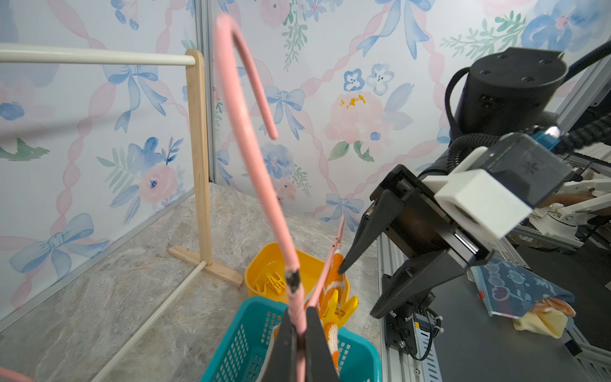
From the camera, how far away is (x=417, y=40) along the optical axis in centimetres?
54.7

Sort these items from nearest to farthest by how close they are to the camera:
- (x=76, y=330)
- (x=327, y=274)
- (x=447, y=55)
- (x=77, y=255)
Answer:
(x=327, y=274) → (x=76, y=330) → (x=77, y=255) → (x=447, y=55)

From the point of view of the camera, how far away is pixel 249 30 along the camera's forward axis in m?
0.67

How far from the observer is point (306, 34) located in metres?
0.62

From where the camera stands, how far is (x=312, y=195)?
86.3 centimetres

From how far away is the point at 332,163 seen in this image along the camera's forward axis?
0.77 m

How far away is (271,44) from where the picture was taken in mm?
668

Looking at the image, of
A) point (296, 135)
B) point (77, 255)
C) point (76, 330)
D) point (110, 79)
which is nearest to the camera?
point (76, 330)

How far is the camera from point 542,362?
1.689 feet

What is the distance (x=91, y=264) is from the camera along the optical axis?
20.57 inches

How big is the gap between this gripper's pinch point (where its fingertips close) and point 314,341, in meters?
0.02

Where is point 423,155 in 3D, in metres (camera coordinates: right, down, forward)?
(0.382, -0.114, 0.664)

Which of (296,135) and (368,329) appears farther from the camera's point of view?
(296,135)

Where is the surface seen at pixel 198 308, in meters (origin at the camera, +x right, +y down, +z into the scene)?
(-0.231, 0.238, 0.477)

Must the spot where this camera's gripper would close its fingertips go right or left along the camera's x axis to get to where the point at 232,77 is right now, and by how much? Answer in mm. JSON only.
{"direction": "left", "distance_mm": 18}

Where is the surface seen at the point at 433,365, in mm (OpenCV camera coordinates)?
(291, 351, 467)

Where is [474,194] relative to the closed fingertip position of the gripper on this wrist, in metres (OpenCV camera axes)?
(0.098, -0.051, 0.026)

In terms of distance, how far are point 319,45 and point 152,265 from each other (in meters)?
0.72

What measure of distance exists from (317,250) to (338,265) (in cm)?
51.5

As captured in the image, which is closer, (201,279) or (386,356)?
(386,356)

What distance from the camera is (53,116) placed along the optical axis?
0.39m

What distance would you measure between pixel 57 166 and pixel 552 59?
28.11 inches

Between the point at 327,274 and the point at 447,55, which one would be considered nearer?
the point at 327,274

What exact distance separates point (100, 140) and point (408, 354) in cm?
80.8

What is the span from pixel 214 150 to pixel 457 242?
0.84 meters

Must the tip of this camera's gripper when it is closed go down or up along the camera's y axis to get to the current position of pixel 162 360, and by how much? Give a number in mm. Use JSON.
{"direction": "down", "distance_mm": 237}

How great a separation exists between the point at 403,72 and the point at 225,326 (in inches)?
29.20
